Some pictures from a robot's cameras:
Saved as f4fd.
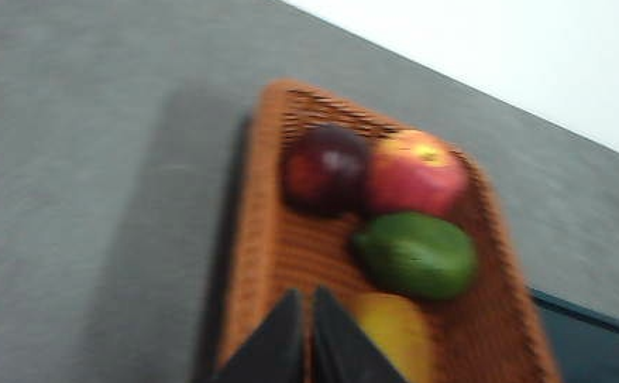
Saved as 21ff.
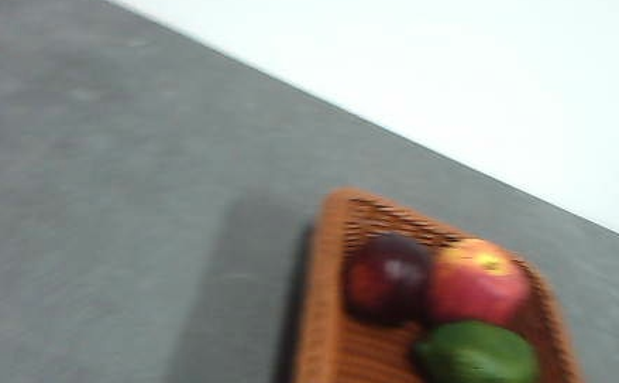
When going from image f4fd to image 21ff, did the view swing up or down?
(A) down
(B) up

(B) up

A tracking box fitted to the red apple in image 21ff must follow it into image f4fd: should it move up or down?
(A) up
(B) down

(A) up

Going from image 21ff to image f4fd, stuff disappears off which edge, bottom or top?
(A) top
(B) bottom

(A) top

